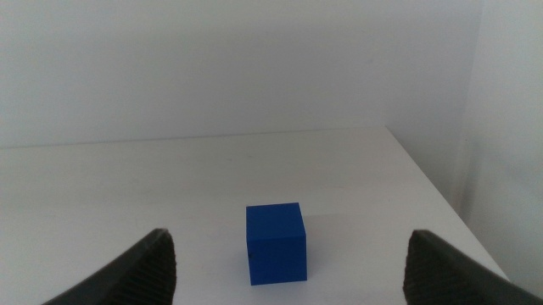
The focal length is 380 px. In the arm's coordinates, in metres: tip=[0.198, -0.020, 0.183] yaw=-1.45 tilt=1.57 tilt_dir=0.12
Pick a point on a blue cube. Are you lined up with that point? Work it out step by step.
Blue cube: pixel (276, 241)
Going straight down, the gripper lands: below the picture
Error right in the picture ~ -0.011 m
Error up in the picture ~ 0.170 m
Picture right, in the arm's axes = (cos(yaw), sin(yaw)) = (cos(-1.45), sin(-1.45)) = (0.121, -0.993)
Picture up, in the arm's axes = (-sin(yaw), cos(yaw)) = (0.993, 0.121)
Move = error right * picture right + error up * picture up = -0.011 * (0.121, -0.993) + 0.170 * (0.993, 0.121) = (0.167, 0.031) m
Target = tip + move = (0.198, -0.020) + (0.167, 0.031) = (0.365, 0.011) m
Distance to move = sqrt(0.167**2 + 0.031**2) = 0.170 m
Lined up (within 0.02 m)? 0.170 >= 0.02, so no
